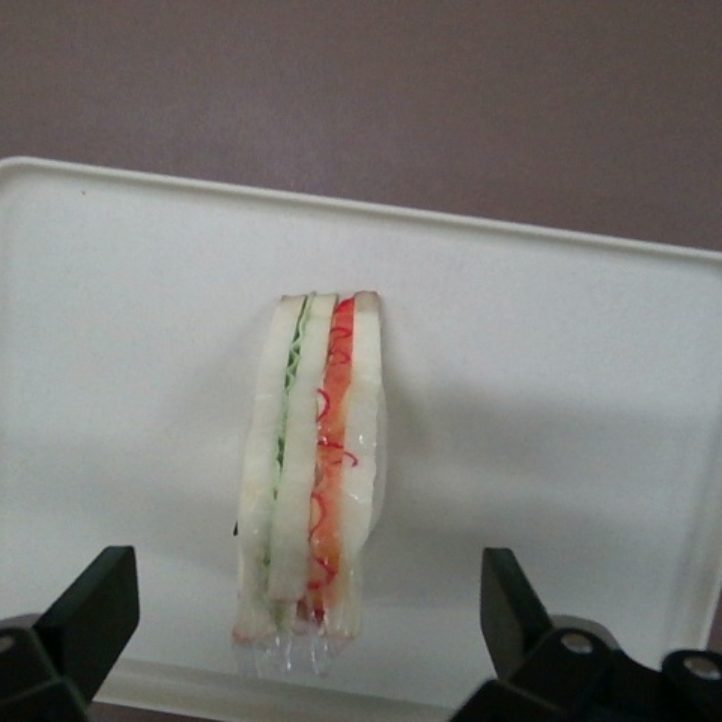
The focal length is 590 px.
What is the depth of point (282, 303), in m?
0.266
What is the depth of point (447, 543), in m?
0.291
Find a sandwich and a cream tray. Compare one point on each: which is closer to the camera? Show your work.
Sandwich: at (310, 483), depth ≈ 20.5 cm
Cream tray: at (581, 391), depth ≈ 27.7 cm
Comparison: 20.5 < 27.7
Closer: sandwich
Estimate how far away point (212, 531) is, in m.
0.295
